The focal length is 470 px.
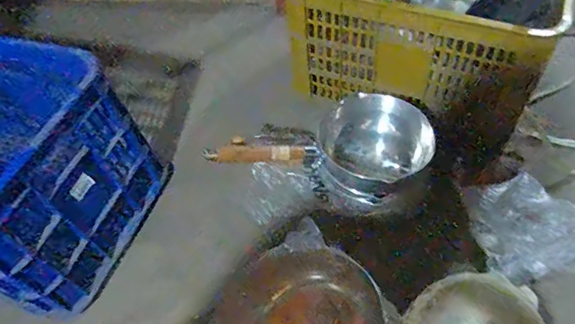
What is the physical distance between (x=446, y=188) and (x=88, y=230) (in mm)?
652

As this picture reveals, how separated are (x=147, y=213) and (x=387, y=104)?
1.725 feet

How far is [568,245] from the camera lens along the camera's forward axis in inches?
32.53

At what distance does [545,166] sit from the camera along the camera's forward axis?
0.954m

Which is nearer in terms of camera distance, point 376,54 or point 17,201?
point 17,201

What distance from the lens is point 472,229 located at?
85.0cm

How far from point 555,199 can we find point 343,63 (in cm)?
49.9

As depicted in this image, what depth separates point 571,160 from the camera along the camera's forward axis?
0.952 meters

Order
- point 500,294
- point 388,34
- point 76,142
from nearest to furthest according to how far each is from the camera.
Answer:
1. point 500,294
2. point 76,142
3. point 388,34

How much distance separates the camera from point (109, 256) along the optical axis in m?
0.909

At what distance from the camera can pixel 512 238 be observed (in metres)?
0.832

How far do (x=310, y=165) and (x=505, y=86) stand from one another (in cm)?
39.8

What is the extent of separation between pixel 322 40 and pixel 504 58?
35.4 cm

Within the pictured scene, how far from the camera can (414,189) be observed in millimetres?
849

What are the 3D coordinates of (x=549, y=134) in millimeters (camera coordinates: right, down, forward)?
(580, -61, 984)

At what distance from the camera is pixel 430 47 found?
85.6 centimetres

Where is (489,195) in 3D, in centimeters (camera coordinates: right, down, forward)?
(37.9, 6.3, 84.5)

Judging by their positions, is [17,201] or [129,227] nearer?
[17,201]

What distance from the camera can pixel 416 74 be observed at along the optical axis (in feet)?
3.016

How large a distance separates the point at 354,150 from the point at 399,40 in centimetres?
23.2

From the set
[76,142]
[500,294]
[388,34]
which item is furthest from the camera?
[388,34]

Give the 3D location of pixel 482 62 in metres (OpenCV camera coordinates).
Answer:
(0.359, -0.183, 0.825)

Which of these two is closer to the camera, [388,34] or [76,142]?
[76,142]
